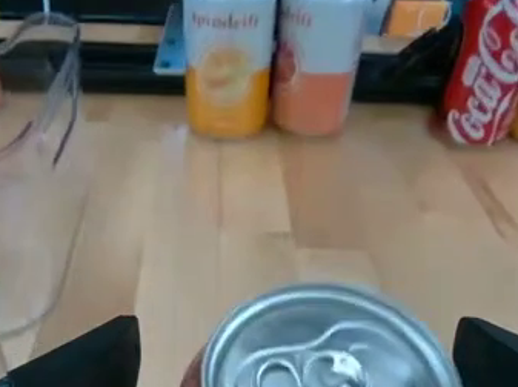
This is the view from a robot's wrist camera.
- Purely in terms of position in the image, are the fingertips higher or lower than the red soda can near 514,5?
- In the image, the fingertips appear lower than the red soda can near 514,5.
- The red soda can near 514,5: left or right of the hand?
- My answer: right.
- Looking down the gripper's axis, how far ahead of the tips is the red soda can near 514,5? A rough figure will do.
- 0.29 metres more.
